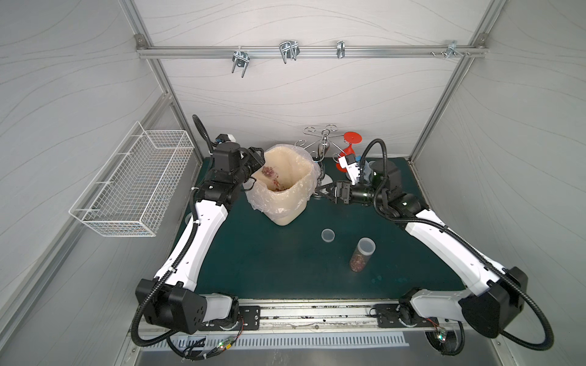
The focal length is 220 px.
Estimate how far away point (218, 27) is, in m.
0.781
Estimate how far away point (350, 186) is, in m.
0.624
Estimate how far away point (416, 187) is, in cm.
113.2
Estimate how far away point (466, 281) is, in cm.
44.7
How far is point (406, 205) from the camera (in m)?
0.540
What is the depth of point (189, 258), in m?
0.425
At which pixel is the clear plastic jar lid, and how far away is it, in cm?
(327, 235), 94.7 cm
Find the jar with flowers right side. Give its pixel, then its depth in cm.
(366, 246), 74.1 cm
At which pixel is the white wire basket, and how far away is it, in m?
(132, 193), 0.699 m
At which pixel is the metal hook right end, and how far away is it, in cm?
(452, 47), 78.0 cm
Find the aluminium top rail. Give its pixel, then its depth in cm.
(283, 52), 77.7 cm
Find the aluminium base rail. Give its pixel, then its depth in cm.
(374, 316), 75.1 cm
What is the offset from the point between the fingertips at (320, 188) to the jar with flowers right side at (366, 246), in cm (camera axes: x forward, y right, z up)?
4.2, 15.6, -19.3
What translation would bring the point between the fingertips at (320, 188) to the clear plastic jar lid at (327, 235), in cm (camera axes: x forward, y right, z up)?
24.8, 5.5, -20.9
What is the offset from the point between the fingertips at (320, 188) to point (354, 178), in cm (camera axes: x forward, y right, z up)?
-5.3, 9.2, 3.2
